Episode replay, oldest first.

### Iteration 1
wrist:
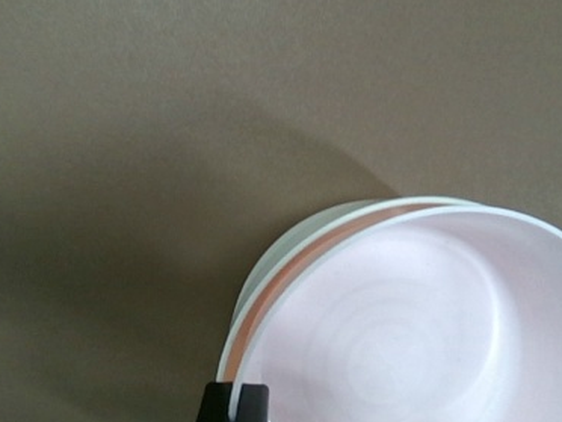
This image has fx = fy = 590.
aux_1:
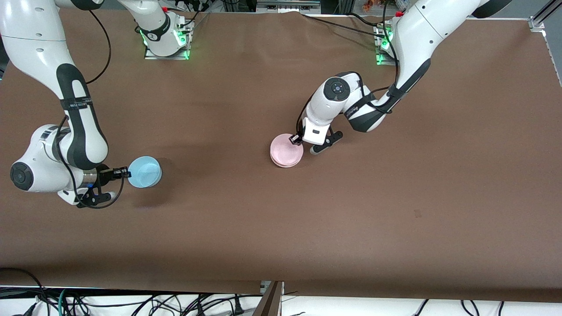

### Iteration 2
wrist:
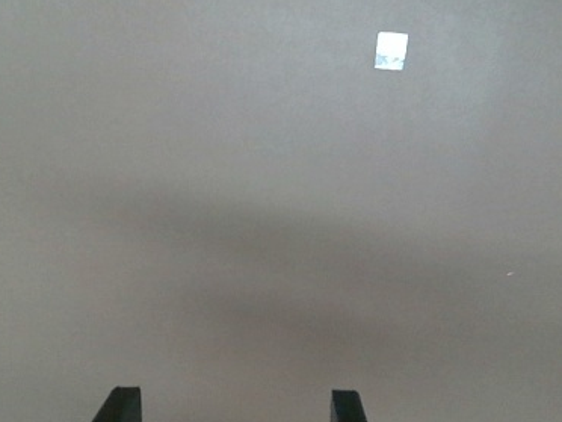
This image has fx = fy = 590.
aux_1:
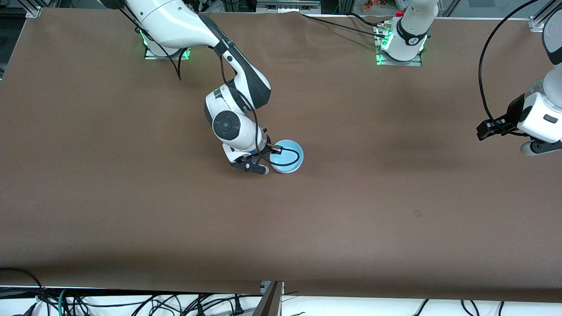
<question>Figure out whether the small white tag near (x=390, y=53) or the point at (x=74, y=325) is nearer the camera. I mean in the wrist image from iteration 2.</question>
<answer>the small white tag near (x=390, y=53)</answer>
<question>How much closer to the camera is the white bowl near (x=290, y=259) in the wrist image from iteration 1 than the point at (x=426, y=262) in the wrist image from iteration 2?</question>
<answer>14.4 inches</answer>
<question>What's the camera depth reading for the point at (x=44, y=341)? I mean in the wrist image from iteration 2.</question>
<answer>23.0 inches</answer>
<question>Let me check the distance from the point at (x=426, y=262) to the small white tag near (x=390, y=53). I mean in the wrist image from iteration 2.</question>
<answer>7.4 inches</answer>
